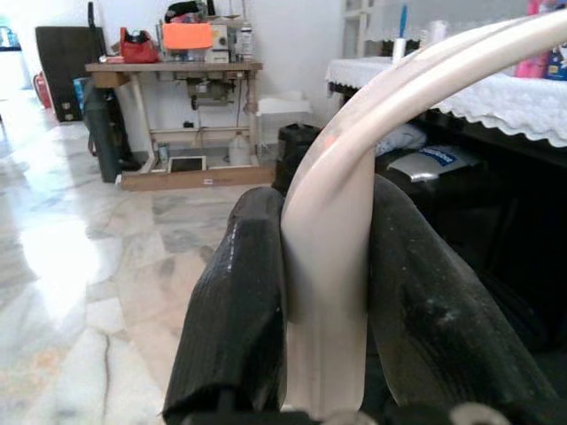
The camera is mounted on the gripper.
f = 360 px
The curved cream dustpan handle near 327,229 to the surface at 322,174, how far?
0.5 inches
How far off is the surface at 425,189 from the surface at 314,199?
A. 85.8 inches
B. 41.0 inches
B.
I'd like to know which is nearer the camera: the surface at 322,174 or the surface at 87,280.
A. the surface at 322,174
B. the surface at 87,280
A.
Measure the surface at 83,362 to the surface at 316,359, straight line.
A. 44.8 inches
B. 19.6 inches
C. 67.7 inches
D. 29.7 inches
A.
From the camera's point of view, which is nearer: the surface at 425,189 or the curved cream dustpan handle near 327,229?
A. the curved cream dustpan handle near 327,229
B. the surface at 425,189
A.
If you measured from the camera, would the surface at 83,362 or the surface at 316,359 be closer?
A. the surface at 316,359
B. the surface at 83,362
A.
